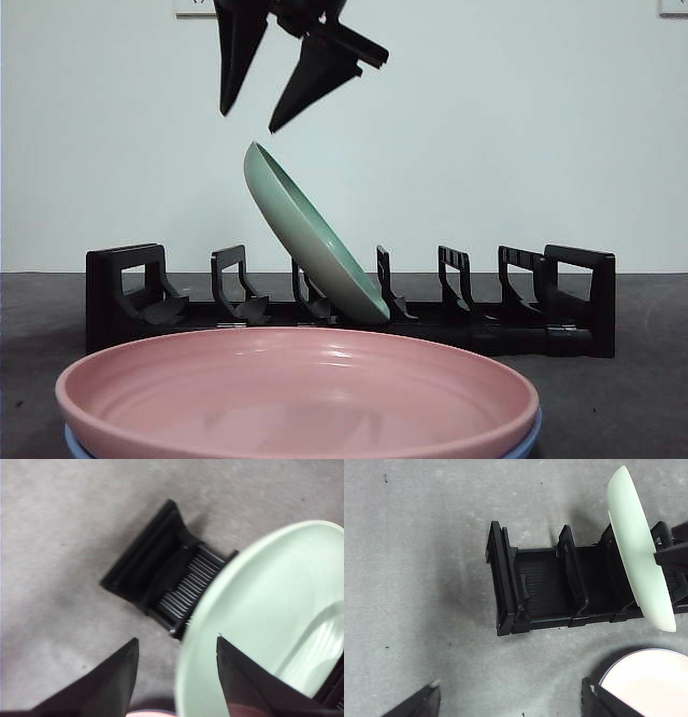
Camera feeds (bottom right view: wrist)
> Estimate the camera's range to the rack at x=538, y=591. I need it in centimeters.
41.3 cm.
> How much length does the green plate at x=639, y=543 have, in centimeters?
I'd say 17.4 cm.
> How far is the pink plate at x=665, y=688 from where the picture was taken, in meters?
Close to 0.401 m.
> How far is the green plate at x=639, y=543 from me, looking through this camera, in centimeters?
That's 28.0 cm.
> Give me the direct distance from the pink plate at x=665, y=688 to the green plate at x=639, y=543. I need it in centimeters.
It's about 22.2 cm.
